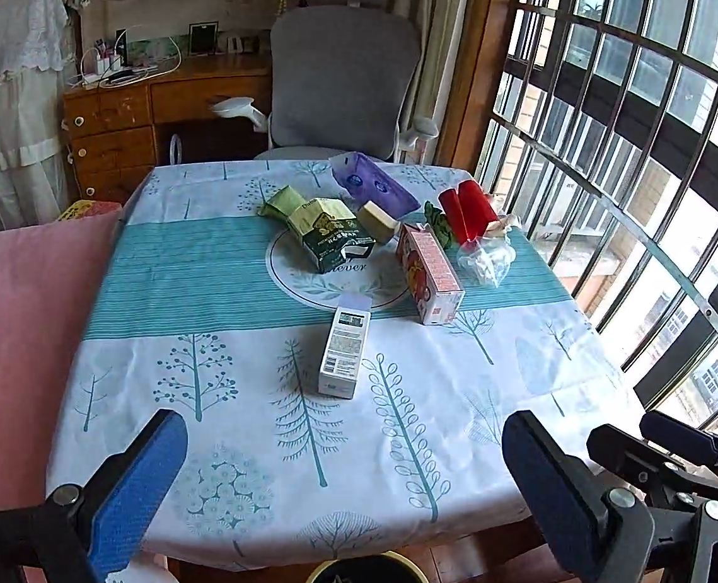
the tan block located at x=379, y=221 camera range: 53.5 centimetres
the white box located at x=344, y=348 depth from viewpoint: 35.9 centimetres
distance to the pink carton located at x=430, y=273 minus distance to the tree-print tablecloth located at x=279, y=447: 12.4 centimetres
real distance the white box located at x=344, y=348 to the pink carton located at x=430, y=273: 14.1 centimetres
the green carton located at x=326, y=231/the wooden desk located at x=139, y=112 closer to camera: the green carton
range the tan block located at x=379, y=221 to the tree-print tablecloth located at x=279, y=447: 33.6 centimetres
